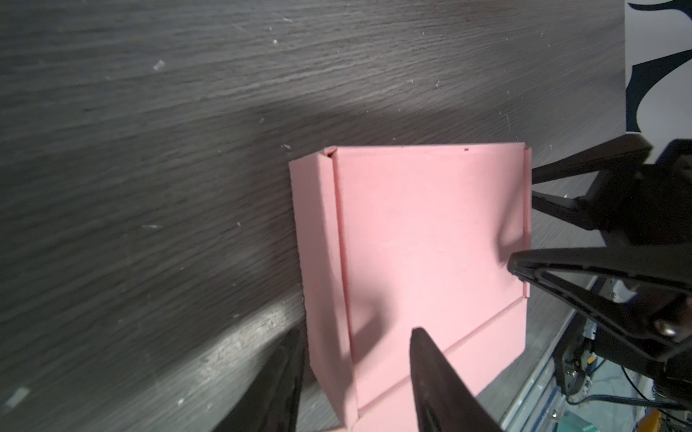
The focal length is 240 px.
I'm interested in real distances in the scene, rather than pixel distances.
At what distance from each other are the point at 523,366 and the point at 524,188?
22.3 centimetres

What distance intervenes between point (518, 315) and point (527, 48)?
227mm

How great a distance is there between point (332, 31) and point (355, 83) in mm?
26

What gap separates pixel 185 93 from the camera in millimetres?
96

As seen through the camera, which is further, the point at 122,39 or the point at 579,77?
the point at 579,77

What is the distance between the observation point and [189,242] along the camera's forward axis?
0.327 ft

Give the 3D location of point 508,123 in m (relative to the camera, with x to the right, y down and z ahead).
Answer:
(0.140, -0.070, 0.221)

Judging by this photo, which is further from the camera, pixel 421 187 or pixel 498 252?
pixel 498 252

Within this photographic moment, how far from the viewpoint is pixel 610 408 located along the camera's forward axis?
0.456m

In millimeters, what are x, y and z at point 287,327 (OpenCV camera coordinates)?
(-34, 58, 124)

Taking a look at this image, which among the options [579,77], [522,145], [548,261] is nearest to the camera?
[548,261]

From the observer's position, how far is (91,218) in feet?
0.276

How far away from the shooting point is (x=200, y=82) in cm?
9.8

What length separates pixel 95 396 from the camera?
0.088 m

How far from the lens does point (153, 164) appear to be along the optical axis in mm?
92

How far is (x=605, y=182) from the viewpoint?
0.163 meters

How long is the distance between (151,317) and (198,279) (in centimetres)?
2.0

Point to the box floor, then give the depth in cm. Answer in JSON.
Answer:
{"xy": [431, 243], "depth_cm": 11.5}
